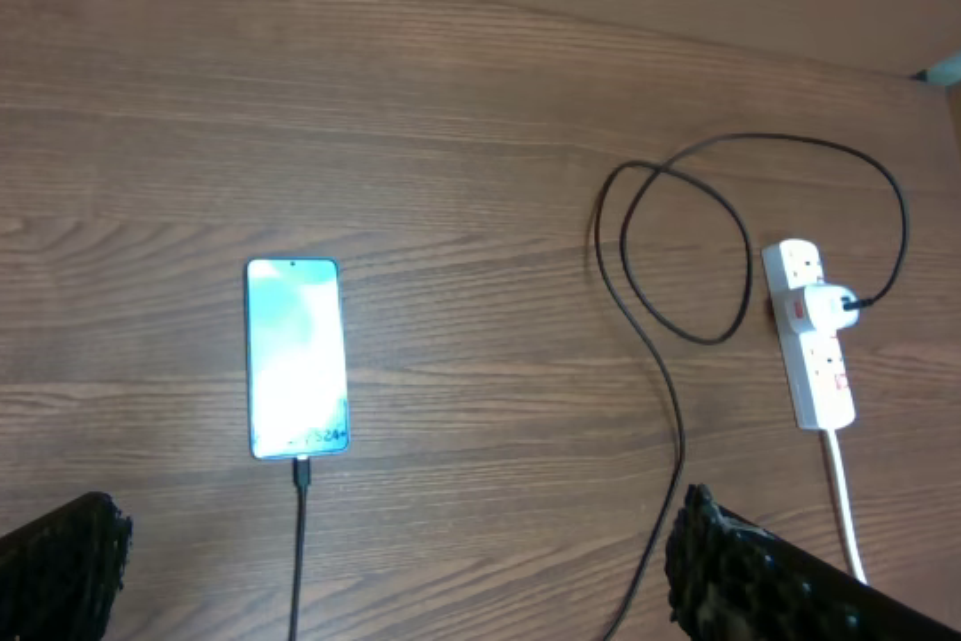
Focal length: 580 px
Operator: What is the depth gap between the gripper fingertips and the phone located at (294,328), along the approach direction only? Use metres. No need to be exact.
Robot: 0.34 metres
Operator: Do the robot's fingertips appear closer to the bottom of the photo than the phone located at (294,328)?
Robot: yes
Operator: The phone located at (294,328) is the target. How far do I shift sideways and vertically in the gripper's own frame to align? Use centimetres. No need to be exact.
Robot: left 9 centimetres, down 14 centimetres
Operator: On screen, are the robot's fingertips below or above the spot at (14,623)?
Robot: above
